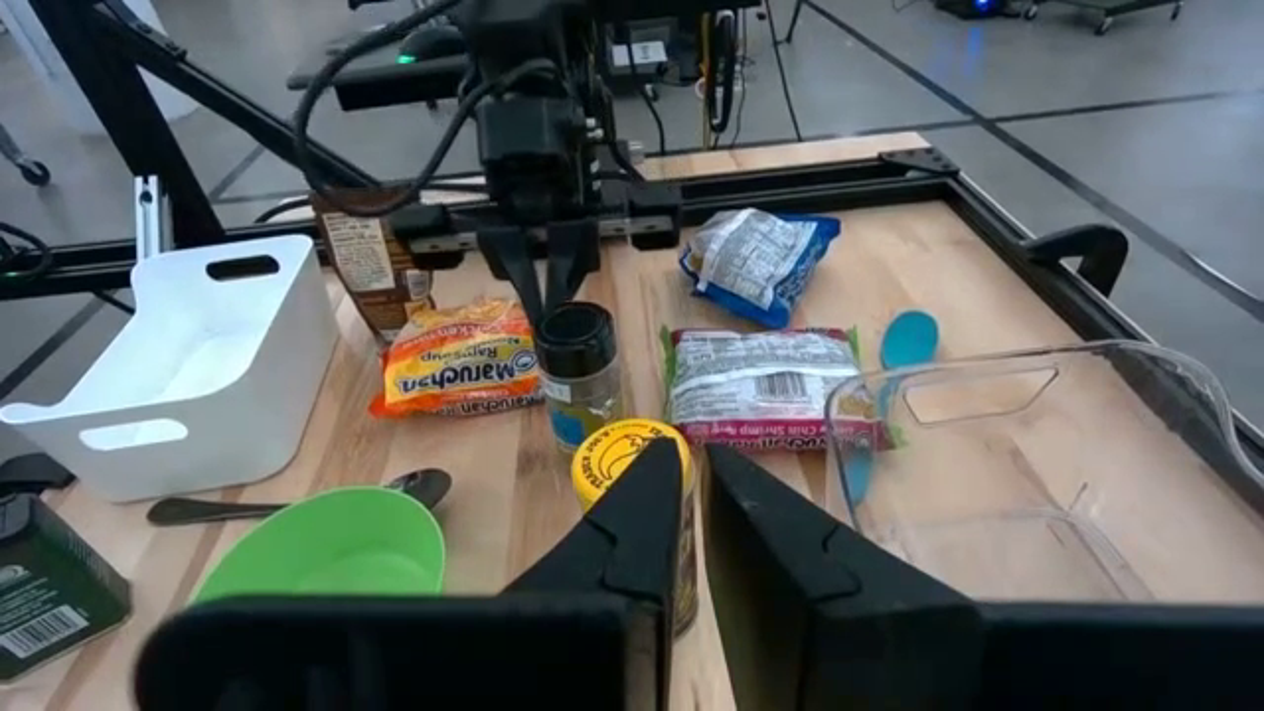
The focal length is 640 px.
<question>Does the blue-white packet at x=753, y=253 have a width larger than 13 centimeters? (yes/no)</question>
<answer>no</answer>
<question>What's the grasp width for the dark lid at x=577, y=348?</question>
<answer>3.9 centimeters</answer>
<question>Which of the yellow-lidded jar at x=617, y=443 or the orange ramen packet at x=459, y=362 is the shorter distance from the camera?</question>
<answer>the yellow-lidded jar</answer>
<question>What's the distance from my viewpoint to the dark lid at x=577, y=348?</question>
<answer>33.1 centimeters</answer>
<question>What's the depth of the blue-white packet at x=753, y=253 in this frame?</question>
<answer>49.4 centimeters</answer>
